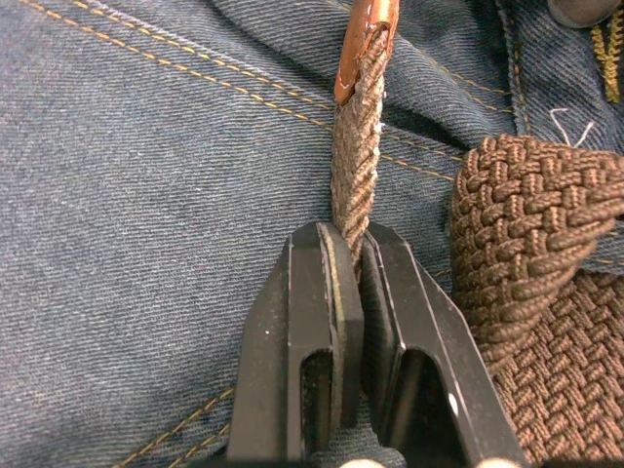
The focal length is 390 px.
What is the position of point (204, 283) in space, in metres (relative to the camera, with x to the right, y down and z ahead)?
(-0.025, 0.012, 0.092)

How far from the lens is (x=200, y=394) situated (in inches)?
3.41

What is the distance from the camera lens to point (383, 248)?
0.239 feet

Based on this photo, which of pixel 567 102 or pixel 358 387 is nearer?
pixel 358 387

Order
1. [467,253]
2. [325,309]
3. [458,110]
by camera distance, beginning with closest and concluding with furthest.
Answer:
[325,309] → [467,253] → [458,110]

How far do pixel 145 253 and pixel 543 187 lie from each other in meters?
0.087

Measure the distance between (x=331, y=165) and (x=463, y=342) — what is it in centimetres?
5.7

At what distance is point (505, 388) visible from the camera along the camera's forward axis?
8.6cm

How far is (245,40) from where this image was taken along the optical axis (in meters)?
0.106

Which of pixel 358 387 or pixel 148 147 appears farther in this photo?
pixel 148 147

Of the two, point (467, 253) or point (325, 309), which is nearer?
point (325, 309)

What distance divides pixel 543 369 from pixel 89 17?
142 millimetres

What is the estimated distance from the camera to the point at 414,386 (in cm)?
6.0

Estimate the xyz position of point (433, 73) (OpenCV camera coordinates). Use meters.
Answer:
(0.034, -0.044, 0.106)

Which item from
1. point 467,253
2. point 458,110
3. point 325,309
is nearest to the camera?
point 325,309

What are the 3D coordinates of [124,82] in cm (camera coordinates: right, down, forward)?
(-4.9, -3.9, 10.0)

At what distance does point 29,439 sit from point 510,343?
0.323 feet

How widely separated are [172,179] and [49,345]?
4.6 centimetres

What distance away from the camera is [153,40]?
0.333ft

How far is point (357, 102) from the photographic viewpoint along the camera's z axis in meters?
0.079

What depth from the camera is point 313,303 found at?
0.207ft

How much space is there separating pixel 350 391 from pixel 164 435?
47mm

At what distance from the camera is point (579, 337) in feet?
0.288
